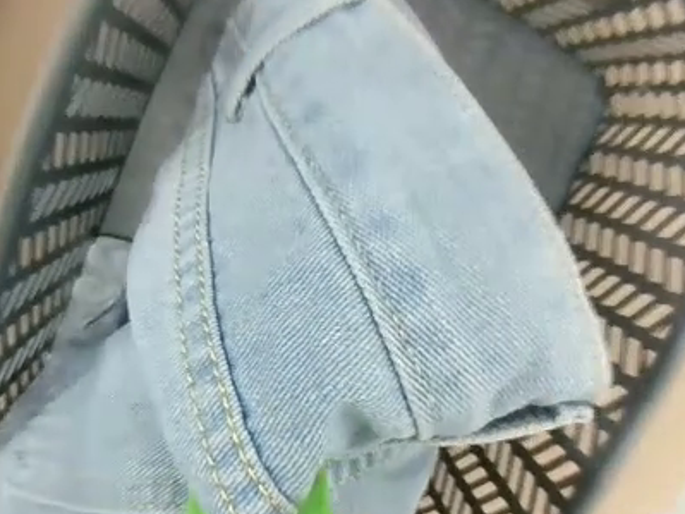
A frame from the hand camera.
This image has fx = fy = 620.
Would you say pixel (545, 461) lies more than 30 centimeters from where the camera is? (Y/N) N
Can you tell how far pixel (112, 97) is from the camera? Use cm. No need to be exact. Pixel (112, 97) sits about 21 centimeters away.
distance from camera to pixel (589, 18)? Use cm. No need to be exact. Depth: 24 centimeters.
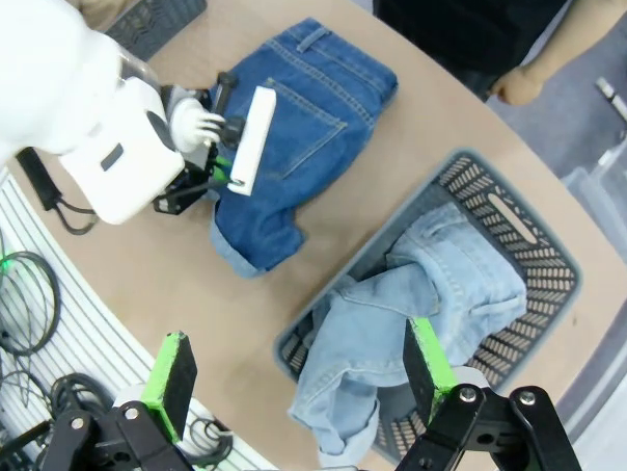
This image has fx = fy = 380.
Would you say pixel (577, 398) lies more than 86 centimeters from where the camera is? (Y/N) Y
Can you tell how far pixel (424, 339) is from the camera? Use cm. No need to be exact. Pixel (424, 339) sits about 12 centimeters away.
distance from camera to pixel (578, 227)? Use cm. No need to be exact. Depth: 48 centimeters.
